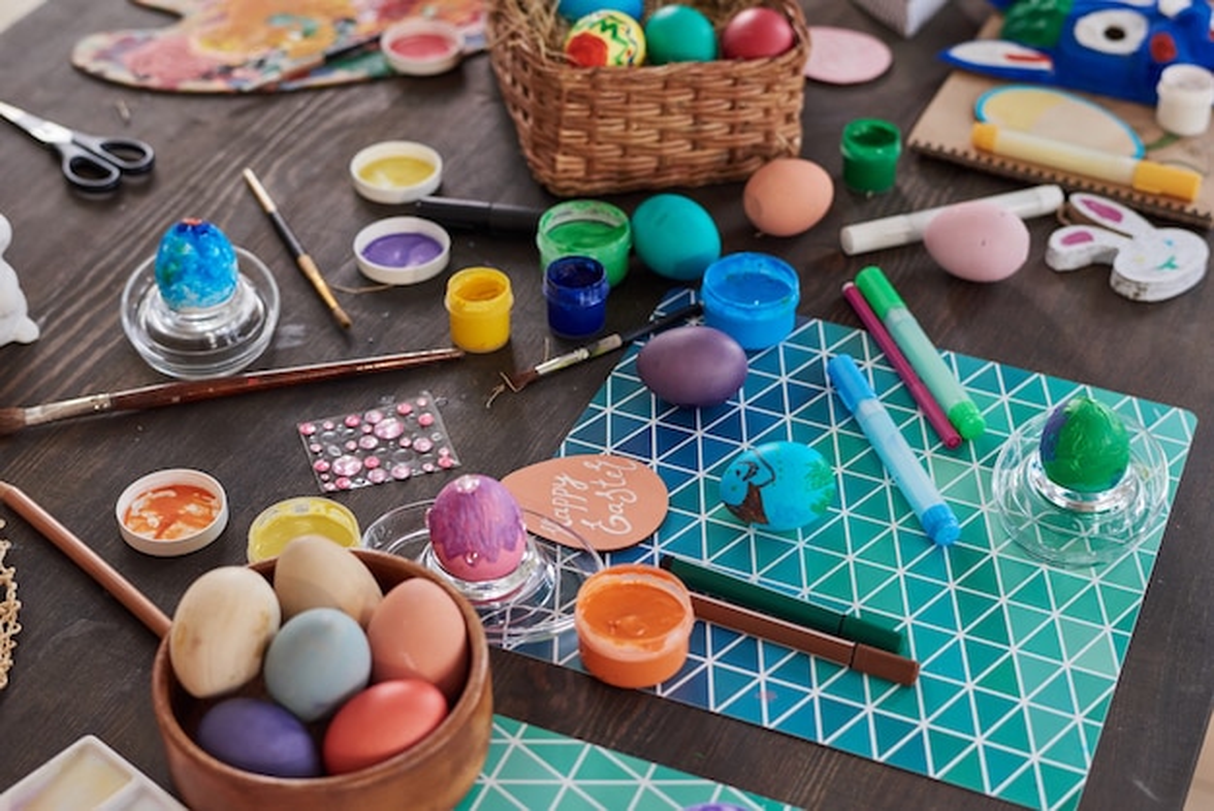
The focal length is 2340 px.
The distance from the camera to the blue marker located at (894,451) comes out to 1.22 metres.
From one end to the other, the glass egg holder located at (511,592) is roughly 0.11 metres.
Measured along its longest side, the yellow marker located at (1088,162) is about 0.14 metres.
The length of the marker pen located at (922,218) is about 0.13 metres.
